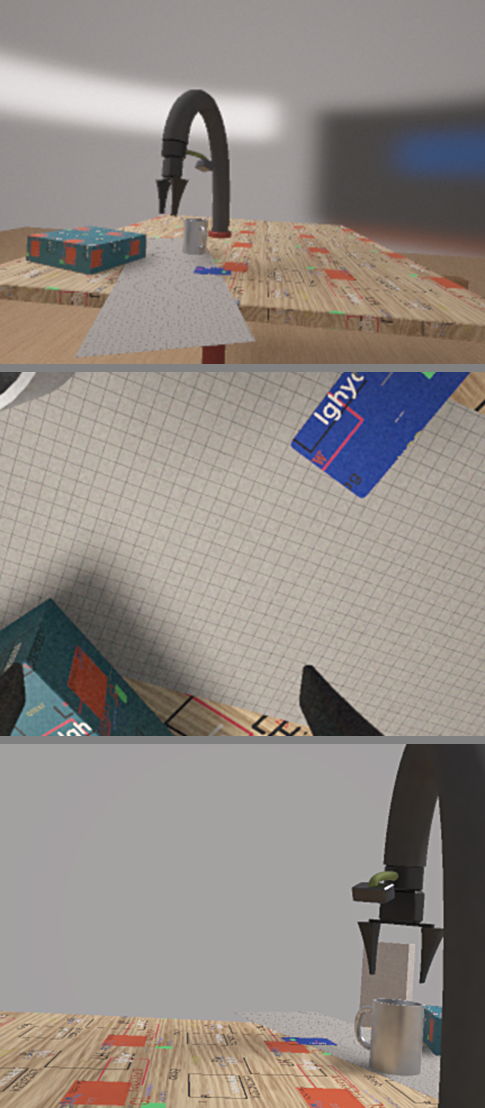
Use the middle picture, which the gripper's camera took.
In this wrist-cam shot, should you move up or down to point straight at the card? Answer: up
Along the gripper's axis, how far is the card ahead of the jaws, in centimetres? Just the number. Answer: 11.9
Determine the left-right offset of the card from the fingertips. Report lengths in centimetres. Answer: right 11.2
